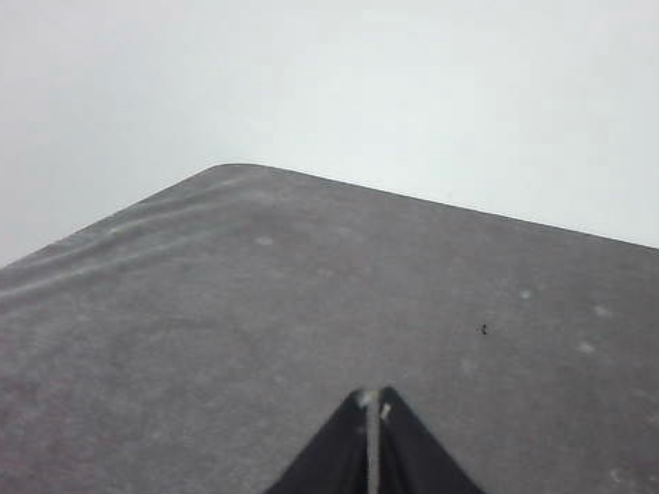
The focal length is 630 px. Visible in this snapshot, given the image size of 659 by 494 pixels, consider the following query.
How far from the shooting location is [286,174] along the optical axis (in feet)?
2.54

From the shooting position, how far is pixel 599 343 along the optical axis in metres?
0.47

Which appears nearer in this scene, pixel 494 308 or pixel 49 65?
pixel 494 308

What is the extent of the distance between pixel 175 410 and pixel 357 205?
390 mm

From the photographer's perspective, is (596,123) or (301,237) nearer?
(301,237)

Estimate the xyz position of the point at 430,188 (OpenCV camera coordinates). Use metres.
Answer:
(0.117, -0.069, 0.733)

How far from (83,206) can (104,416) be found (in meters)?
0.58

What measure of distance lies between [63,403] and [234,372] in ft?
0.31

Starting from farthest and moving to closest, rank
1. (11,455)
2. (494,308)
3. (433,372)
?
(494,308)
(433,372)
(11,455)

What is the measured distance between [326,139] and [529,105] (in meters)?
0.23

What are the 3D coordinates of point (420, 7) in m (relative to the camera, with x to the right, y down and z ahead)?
(0.095, -0.250, 0.664)

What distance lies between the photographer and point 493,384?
409 mm

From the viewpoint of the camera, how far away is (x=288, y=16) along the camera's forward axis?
71.1 centimetres

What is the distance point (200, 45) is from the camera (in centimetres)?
75.4

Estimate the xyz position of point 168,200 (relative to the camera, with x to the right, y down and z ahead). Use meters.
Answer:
(-0.161, -0.046, 0.651)

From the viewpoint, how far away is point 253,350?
41.8 centimetres

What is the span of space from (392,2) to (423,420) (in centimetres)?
47.0

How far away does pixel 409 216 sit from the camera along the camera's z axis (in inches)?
27.05

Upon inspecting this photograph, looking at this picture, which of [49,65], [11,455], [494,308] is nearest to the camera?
[11,455]

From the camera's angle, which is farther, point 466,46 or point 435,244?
point 466,46

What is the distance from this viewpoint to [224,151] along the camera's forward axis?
0.79m

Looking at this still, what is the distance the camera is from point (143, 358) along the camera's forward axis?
1.304 feet

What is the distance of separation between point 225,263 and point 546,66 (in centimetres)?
38.6
